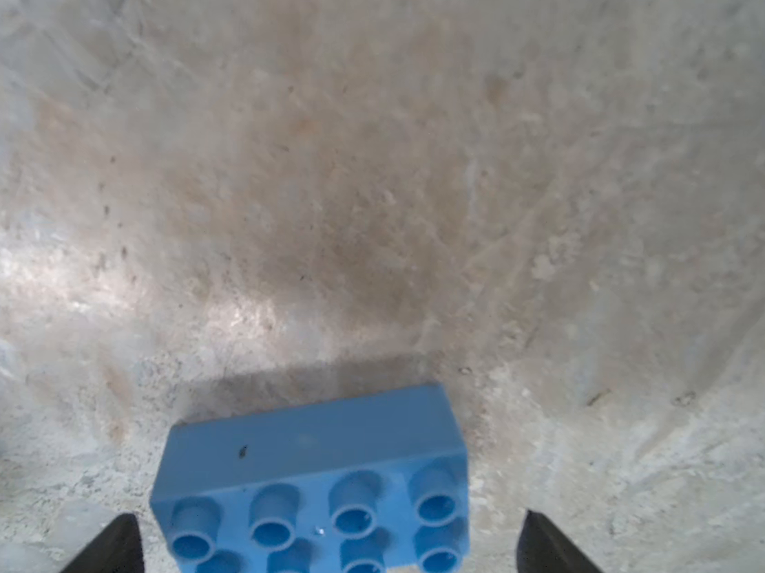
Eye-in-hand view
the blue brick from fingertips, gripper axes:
left: 6 millimetres, up: 9 millimetres, forward: 2 millimetres
